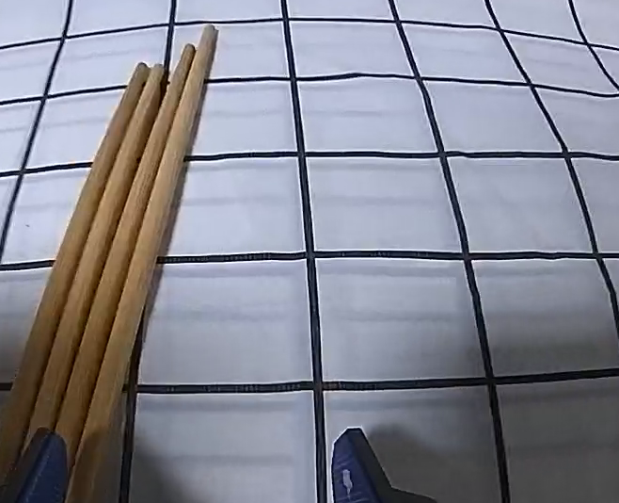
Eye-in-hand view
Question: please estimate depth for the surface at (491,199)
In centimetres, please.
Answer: 18.1 cm

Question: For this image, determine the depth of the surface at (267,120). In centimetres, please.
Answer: 19.6 cm

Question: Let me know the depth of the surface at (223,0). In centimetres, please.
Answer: 23.4 cm

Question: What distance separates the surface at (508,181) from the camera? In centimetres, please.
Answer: 18.6 cm

